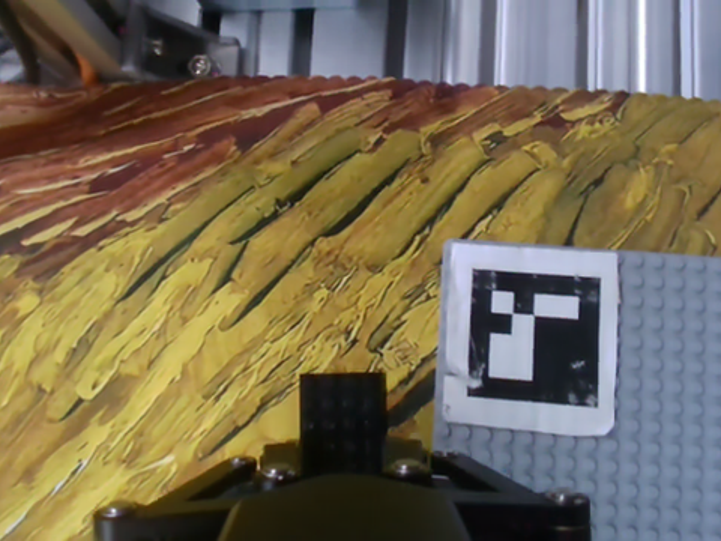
I'd like the distance from the camera to the spot at (601, 218). (in m) Format: JSON
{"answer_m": 0.272}
Please tell me the depth of the spot at (90, 353) as seen from the camera. (in m) Format: JSON
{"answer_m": 0.271}
What's the spatial distance between the spot at (90, 353) and the spot at (281, 430)? (in m) Format: JSON
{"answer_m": 0.082}
Between the spot at (601, 218) and the spot at (218, 299), what's the distance? (in m) Format: JSON
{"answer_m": 0.157}
